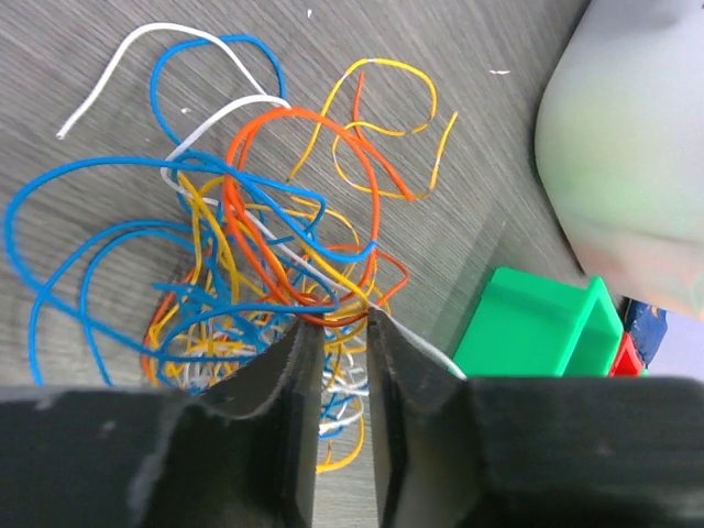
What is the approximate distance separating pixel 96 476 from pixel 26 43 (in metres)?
0.153

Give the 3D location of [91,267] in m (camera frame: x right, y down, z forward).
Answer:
(-0.095, 0.001, 0.155)

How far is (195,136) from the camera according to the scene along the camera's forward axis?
0.541 feet

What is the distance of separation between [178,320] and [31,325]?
51 mm

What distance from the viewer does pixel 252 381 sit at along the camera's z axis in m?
0.084

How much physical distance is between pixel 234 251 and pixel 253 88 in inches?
2.72

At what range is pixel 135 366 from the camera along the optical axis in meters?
0.176

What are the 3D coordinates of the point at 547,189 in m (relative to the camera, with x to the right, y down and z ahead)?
(0.162, -0.064, 0.358)

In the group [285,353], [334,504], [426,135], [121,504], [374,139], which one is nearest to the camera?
[121,504]

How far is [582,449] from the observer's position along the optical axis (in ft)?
0.104

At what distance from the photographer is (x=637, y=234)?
323mm

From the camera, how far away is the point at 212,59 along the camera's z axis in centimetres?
16.7

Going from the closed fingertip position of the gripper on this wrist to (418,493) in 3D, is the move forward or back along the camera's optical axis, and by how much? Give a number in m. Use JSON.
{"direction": "back", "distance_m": 0.094}

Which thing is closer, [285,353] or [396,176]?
[285,353]

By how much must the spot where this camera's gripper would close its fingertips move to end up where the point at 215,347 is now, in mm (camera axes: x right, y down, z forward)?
(-55, 16, 33)

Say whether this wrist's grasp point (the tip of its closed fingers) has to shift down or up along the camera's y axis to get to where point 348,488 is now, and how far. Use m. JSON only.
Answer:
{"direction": "down", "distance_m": 0.134}

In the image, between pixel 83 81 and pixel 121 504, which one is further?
pixel 83 81

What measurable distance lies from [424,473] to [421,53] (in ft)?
0.782

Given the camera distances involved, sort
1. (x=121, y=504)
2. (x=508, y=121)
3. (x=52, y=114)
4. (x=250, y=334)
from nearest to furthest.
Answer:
(x=121, y=504) → (x=52, y=114) → (x=250, y=334) → (x=508, y=121)

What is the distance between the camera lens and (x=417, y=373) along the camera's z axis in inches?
3.49

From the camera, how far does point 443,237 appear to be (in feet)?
0.966

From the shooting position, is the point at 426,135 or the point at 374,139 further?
the point at 426,135

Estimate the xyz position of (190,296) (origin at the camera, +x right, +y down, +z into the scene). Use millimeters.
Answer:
(-64, 12, 170)

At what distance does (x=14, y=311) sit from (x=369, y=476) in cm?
24.4

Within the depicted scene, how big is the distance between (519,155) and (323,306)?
0.255m

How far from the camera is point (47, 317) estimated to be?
0.151 meters

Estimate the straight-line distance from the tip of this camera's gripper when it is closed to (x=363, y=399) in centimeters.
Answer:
14.9
